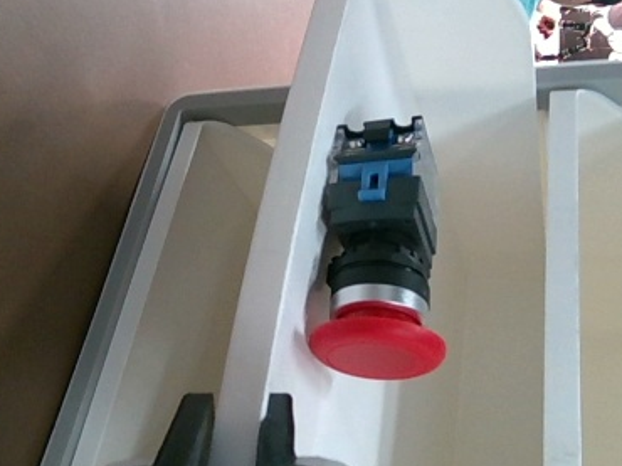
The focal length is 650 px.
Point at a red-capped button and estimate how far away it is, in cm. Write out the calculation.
Pixel: (377, 338)
Edge pixels: (310, 340), (442, 340)
Size in the image = 442 - 310 = 132 px
True size ≈ 3.6 cm
Distance = focal length * true size / size in the image = 650 * 3.6 / 132 = 17.7 cm
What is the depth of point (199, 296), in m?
0.368
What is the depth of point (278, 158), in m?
0.174
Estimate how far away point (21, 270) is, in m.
0.284
